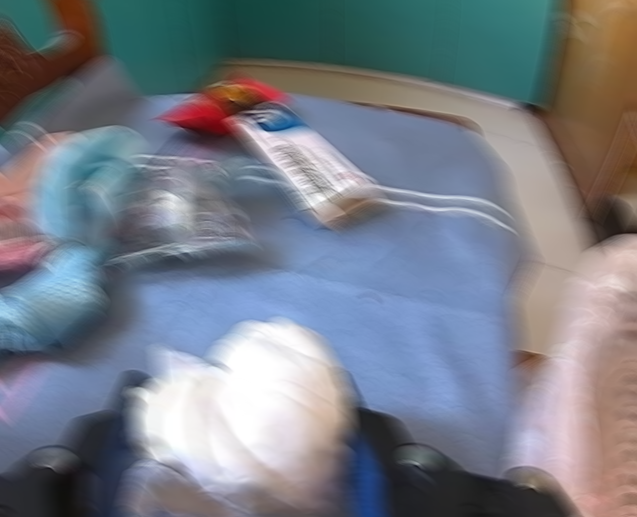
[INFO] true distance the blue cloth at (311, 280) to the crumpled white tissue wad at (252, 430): 0.14 m.
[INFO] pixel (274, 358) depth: 0.10 m.
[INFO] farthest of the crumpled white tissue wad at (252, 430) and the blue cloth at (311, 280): The blue cloth.
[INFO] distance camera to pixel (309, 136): 0.27 m.
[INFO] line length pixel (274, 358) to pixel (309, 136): 0.21 m.
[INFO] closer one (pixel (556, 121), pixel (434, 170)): Pixel (434, 170).
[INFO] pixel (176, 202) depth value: 0.21 m.
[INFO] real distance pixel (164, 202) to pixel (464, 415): 0.19 m.
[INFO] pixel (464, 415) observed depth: 0.16 m.
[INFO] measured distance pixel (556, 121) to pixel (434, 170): 1.32 m.
